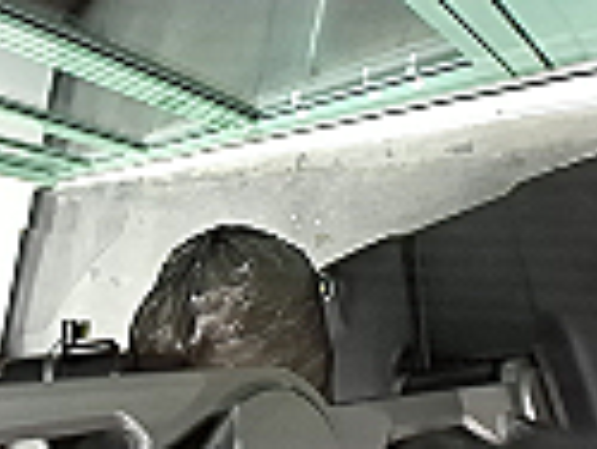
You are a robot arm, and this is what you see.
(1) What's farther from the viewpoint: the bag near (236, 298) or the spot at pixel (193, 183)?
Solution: spot at pixel (193, 183)
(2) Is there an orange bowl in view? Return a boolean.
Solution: false
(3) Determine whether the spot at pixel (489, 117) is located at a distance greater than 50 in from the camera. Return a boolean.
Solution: false
